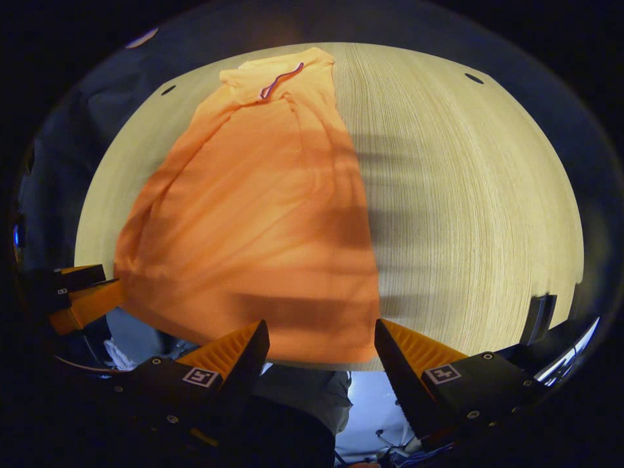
Going by depth from the camera, is the spot at pixel (308,253) the nearer one relative to the spot at pixel (205,181)?
=> yes
Is the spot at pixel (198,315) more distant from the camera than 30 cm?
=> no
Report the depth value at the spot at pixel (366,243). (in centimeters)
=> about 18.5 cm
camera to the spot at pixel (143,229) distance pls
(in centimeters)
=> about 22.1 cm
Compute the norm of the vector from the spot at pixel (138,275) to the spot at pixel (205,181). (in centimeters)
=> about 17.4 cm
